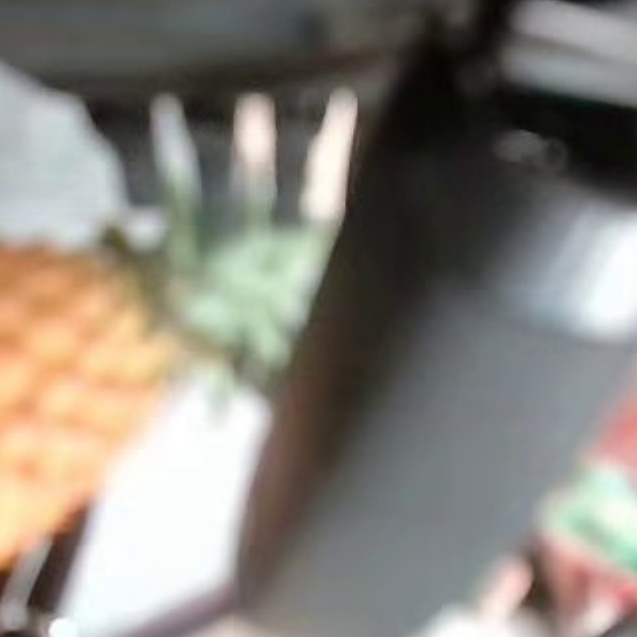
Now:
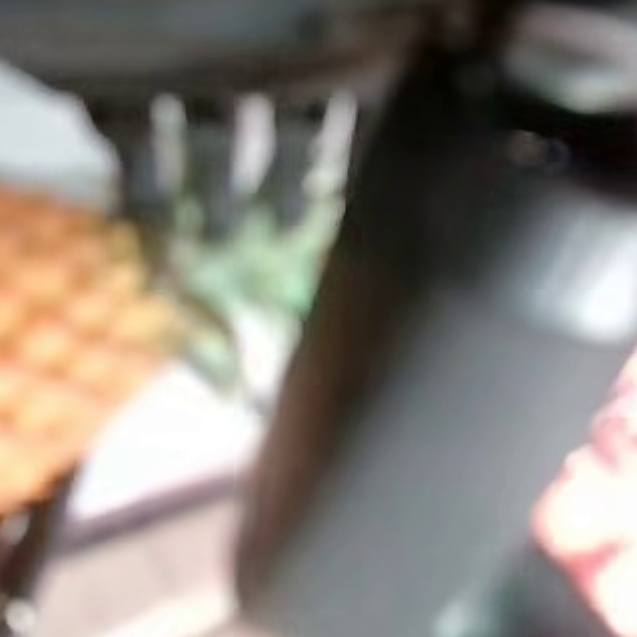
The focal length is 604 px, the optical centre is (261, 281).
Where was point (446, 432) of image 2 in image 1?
moved
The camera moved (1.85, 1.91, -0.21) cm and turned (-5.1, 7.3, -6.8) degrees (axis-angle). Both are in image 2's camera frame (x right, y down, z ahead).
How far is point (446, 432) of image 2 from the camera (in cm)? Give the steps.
In image 1: it moved, so can't triangulate
Estimated depth ≈ 11.4 cm
